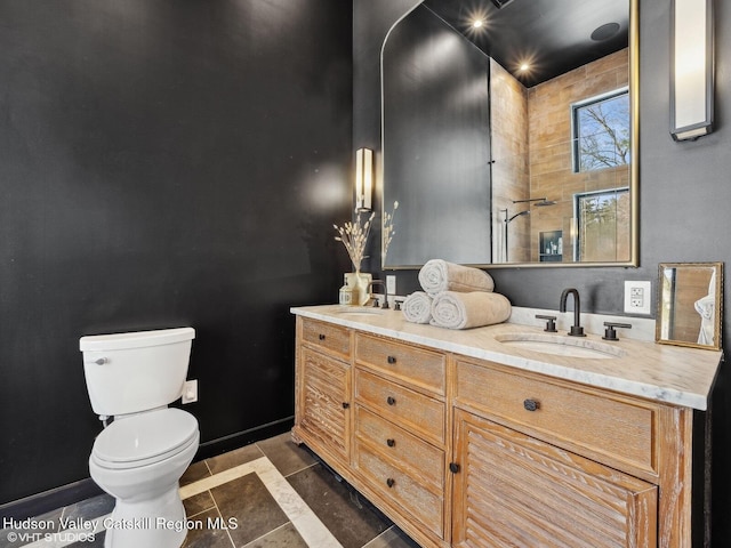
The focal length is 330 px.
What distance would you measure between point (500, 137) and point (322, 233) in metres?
1.26

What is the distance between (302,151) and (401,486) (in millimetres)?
1979

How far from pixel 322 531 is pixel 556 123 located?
1935 mm

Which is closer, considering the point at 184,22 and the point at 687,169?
the point at 687,169

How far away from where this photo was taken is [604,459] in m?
0.75

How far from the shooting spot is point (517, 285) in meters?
1.50

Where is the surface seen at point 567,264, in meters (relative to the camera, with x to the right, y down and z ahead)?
(0.81, -0.04, 1.32)

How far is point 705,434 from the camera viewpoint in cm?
83

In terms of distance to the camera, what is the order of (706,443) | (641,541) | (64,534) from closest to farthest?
(641,541)
(706,443)
(64,534)

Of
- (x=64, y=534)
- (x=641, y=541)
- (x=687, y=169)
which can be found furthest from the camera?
(x=64, y=534)

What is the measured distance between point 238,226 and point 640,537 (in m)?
2.01

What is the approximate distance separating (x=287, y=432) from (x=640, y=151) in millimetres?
2277

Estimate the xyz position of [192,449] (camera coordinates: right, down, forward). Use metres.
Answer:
(-0.66, 0.67, 1.25)

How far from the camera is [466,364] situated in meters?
1.04

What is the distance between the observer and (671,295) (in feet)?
3.47

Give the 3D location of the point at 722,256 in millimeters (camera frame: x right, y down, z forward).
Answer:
(1084, -54, 994)

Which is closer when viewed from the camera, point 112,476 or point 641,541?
point 641,541

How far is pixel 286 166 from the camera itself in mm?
2125

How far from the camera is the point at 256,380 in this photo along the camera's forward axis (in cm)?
200

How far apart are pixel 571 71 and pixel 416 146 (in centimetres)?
90

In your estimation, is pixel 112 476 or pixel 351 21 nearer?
pixel 112 476

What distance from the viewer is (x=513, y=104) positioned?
1.51 metres

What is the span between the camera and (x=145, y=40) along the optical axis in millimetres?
1652
